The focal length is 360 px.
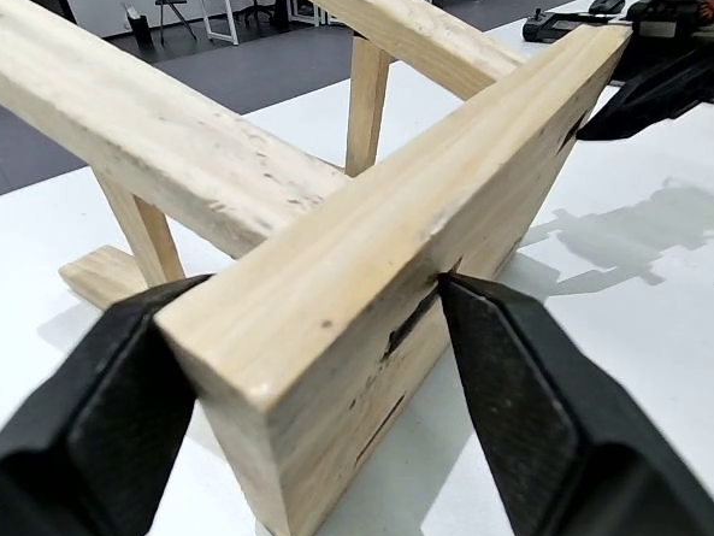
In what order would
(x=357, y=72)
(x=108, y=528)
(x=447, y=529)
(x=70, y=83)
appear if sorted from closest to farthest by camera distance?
(x=108, y=528)
(x=70, y=83)
(x=447, y=529)
(x=357, y=72)

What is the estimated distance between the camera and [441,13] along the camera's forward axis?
193mm

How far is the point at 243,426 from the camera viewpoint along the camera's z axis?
0.209 ft

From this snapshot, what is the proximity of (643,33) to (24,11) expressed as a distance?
0.308m

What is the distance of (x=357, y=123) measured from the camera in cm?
28.7

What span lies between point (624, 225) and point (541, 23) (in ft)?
1.896

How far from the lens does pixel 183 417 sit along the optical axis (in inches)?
3.15

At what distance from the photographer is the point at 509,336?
0.070m

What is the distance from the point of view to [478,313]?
82 millimetres

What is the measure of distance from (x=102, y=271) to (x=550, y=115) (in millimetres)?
269

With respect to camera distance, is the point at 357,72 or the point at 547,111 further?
the point at 357,72

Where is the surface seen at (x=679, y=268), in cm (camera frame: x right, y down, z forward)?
(23.2, 0.0, 26.9)

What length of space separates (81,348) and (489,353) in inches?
3.04

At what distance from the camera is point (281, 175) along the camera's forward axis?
10.4 centimetres

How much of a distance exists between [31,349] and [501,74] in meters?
0.301

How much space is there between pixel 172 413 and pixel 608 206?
1.217 feet

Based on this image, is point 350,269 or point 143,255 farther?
point 143,255

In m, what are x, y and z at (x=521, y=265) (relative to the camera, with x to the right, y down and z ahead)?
(0.122, -0.002, 0.274)

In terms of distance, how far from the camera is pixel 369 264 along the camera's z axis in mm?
73

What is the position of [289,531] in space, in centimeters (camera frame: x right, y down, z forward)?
(-2.0, 7.9, 10.9)

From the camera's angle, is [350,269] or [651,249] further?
[651,249]

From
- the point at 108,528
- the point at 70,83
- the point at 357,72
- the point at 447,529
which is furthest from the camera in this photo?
the point at 357,72

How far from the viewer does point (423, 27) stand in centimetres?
18.4
